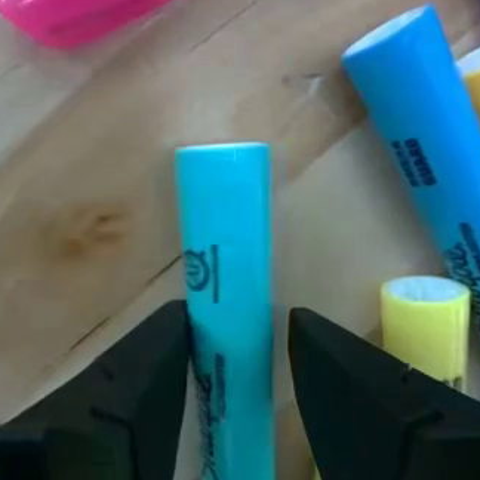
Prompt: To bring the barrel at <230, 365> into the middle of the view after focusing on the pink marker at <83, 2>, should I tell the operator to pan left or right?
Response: right

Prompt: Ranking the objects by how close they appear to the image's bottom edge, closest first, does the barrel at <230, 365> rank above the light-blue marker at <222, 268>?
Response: yes

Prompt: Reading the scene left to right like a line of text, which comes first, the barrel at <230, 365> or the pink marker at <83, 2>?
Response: the pink marker

